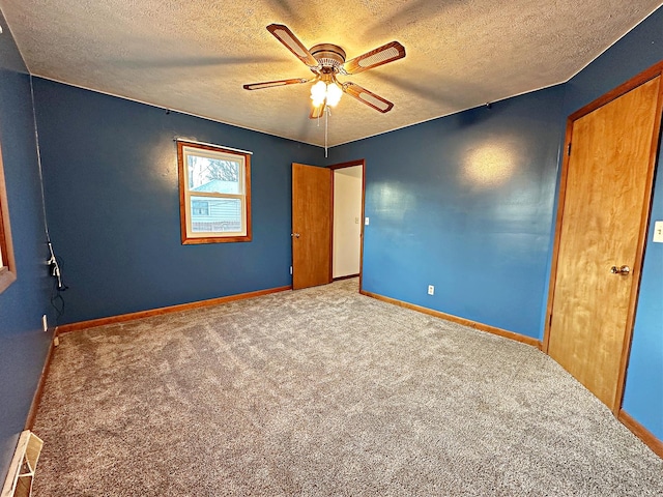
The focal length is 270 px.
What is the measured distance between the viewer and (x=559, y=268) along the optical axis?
2348mm

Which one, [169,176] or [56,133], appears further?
[169,176]

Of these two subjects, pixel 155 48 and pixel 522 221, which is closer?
pixel 155 48

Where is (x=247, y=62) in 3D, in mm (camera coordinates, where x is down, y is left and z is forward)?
(-1445, 656, 2115)

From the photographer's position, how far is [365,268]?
419 centimetres

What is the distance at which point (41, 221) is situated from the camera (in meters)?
2.36

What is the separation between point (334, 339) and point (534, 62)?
9.22 ft

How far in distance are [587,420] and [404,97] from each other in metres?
2.88

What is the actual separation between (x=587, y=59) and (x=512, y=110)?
2.17ft

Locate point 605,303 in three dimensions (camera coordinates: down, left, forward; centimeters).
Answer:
(37, -185, 183)

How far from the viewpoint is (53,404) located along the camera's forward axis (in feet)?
5.53

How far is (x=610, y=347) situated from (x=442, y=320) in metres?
1.54

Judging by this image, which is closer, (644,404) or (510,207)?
(644,404)

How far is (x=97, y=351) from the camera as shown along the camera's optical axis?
2342 mm

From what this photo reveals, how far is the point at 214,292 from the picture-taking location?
12.1 feet

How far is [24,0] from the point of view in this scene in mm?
1526

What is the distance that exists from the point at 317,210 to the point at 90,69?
3.07 metres

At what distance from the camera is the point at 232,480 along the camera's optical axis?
1225mm

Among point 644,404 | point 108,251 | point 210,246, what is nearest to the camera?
point 644,404

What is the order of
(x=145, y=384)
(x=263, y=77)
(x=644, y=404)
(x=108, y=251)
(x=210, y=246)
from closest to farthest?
(x=644, y=404), (x=145, y=384), (x=263, y=77), (x=108, y=251), (x=210, y=246)

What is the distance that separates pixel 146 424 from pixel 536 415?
2.31m

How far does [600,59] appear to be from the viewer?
6.34ft

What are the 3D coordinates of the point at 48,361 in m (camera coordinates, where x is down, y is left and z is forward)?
(0.87, 2.18, 2.09)
